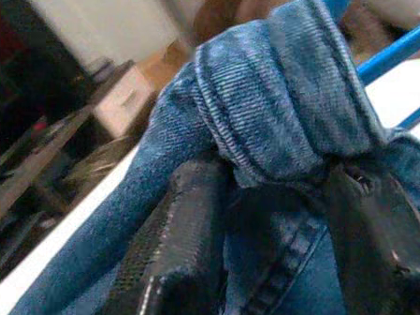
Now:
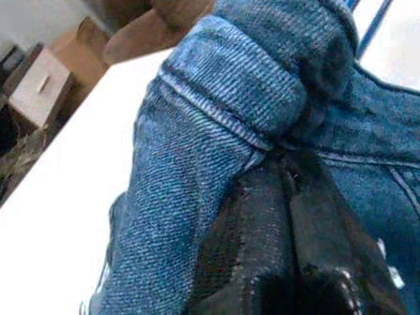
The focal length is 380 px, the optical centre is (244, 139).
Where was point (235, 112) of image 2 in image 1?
moved
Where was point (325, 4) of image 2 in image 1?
moved
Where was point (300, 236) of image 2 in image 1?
on the gripper
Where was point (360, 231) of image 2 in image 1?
on the gripper
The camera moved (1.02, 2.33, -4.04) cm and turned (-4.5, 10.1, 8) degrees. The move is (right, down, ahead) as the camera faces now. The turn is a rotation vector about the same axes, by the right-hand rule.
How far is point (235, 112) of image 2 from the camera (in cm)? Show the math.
Match in image 1: it moved, so can't triangulate
Depth ~ 8.2 cm
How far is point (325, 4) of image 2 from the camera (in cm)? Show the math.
Match in image 1: it moved, so can't triangulate
Depth ~ 8.3 cm
